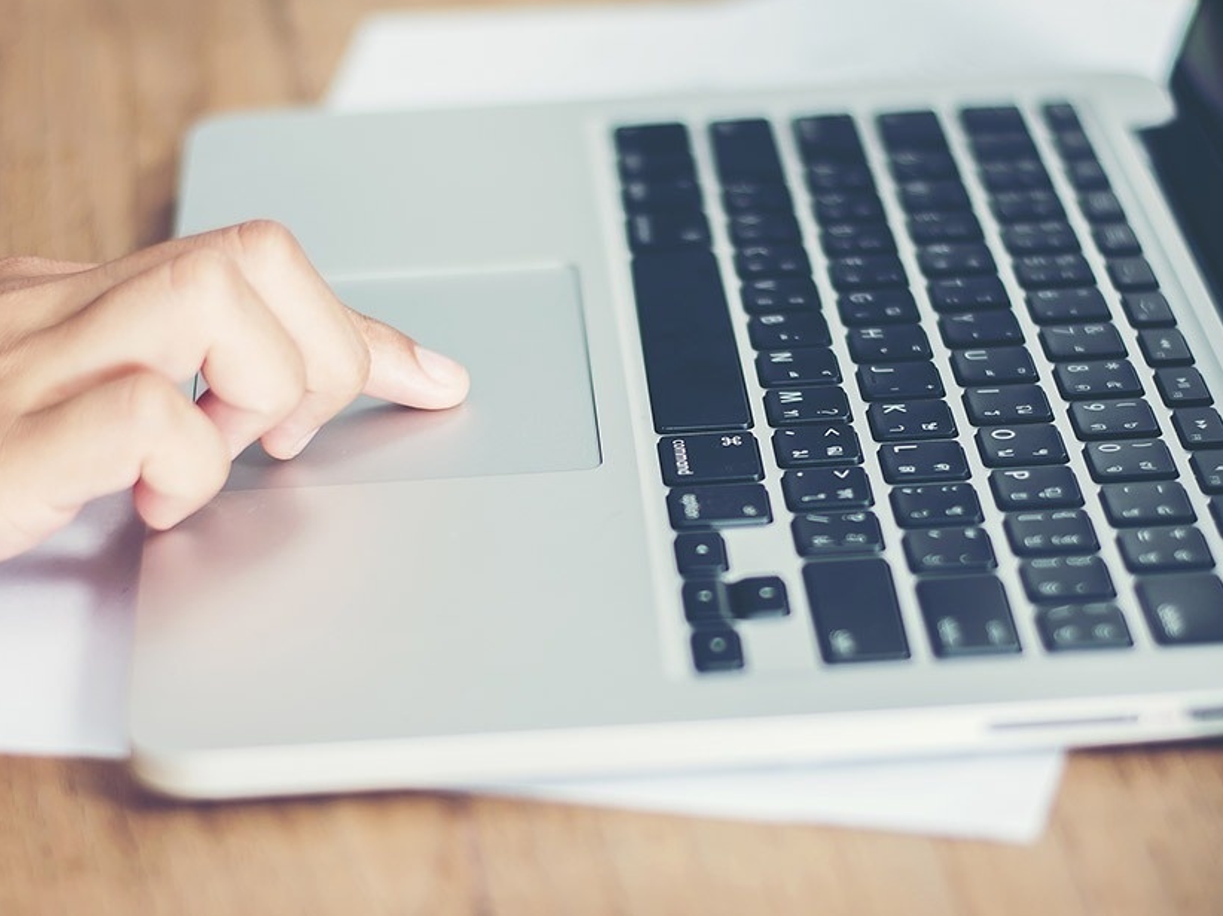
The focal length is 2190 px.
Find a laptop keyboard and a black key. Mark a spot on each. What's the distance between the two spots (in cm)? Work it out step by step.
Laptop keyboard: at (932, 394), depth: about 41.9 cm
Black key: at (688, 344), depth: about 44.4 cm
Gap across the image: about 4.7 cm
Depth gap = 44.4 - 41.9 = 2.5 cm
Straight-line distance = sqrt(gap across the image^2 + depth gap^2) = sqrt(4.7^2 + 2.5^2) = 5.3 cm
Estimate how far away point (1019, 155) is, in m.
0.504
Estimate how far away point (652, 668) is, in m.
0.357
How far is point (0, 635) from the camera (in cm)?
39.5
